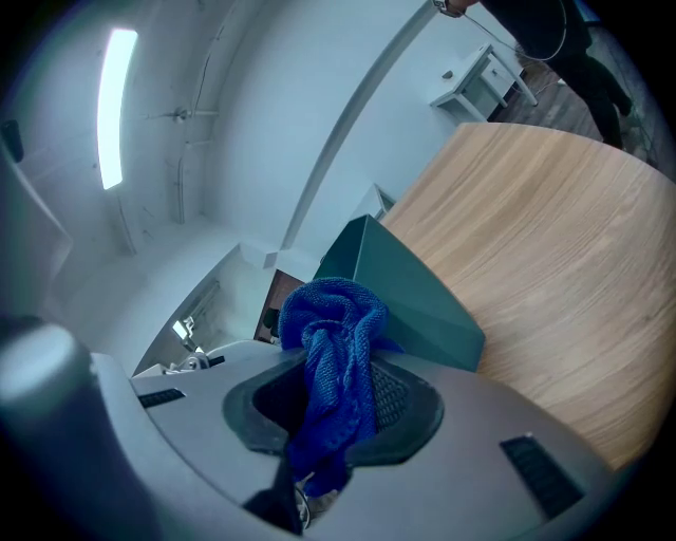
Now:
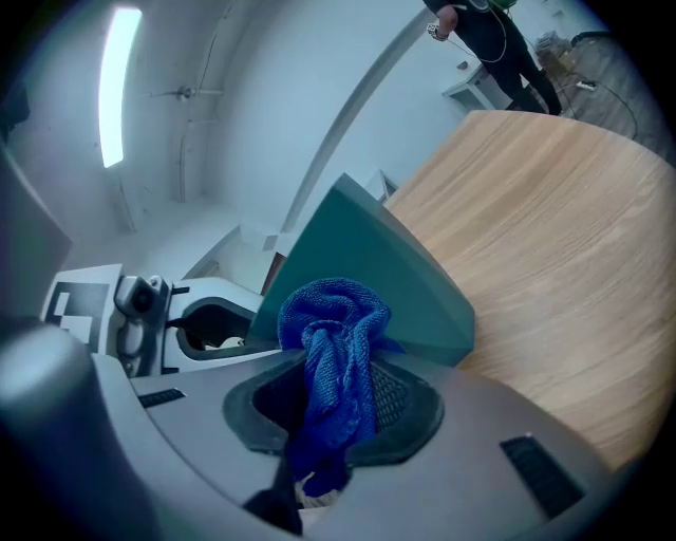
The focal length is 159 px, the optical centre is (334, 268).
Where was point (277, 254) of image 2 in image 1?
[277, 271]
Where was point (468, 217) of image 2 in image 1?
[466, 234]
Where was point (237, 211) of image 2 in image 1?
[236, 230]
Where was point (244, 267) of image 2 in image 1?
[245, 285]
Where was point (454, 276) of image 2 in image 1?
[457, 292]
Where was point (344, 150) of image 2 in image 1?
[339, 166]
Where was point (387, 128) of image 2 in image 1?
[379, 142]
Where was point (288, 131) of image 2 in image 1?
[284, 150]
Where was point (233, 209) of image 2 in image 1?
[233, 228]
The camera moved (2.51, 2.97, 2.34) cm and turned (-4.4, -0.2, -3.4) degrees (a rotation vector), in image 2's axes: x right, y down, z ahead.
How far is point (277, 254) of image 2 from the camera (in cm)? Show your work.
In image 1: (277, 271)
Lens distortion: small
Without the rotation = (277, 271) rotated by (4.4, 0.2, 3.4) degrees = (278, 255)
Shift in x = 278 - 277 = 1 px, too small to triangulate
Depth: about 318.7 cm
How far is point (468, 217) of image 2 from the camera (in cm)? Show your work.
In image 1: (466, 234)
Lens distortion: too large to triangulate
Depth: about 30.9 cm
